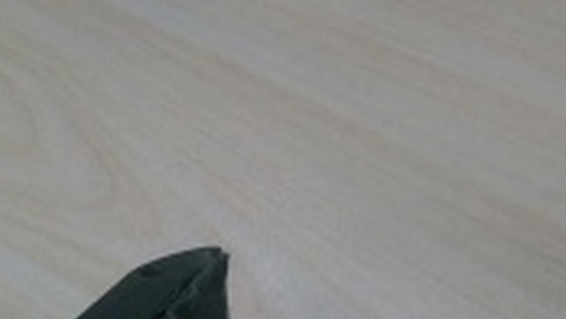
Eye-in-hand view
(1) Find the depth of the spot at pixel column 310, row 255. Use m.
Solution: 0.134 m
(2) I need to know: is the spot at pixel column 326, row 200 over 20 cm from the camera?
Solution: no
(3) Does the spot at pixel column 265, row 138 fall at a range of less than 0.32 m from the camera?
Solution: yes
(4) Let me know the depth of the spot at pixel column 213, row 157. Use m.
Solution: 0.160 m
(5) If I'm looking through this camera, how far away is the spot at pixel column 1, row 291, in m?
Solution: 0.145 m
